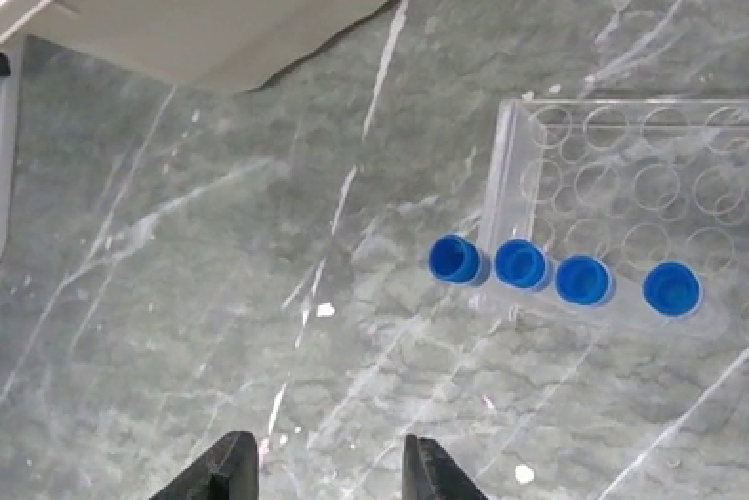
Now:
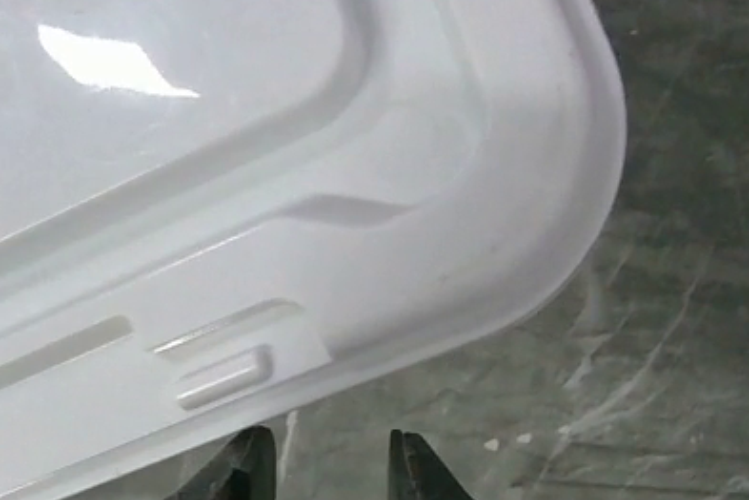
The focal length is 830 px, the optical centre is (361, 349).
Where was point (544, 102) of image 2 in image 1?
out of view
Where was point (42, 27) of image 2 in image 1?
out of view
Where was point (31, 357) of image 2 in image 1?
out of view
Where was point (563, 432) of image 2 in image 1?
[588, 80]
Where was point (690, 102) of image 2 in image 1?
out of view
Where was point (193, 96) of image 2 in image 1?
out of view
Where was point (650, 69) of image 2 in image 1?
out of view
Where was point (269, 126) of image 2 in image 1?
out of view
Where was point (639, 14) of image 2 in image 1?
out of view
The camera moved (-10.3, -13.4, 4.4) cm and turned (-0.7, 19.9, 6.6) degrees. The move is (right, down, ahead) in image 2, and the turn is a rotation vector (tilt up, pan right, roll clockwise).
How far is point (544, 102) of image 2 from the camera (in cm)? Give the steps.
Match in image 1: out of view, so can't triangulate
Depth by eye ≈ 11.6 cm
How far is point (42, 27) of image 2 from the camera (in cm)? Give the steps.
Match in image 1: out of view, so can't triangulate
Depth by eye ≈ 13.3 cm
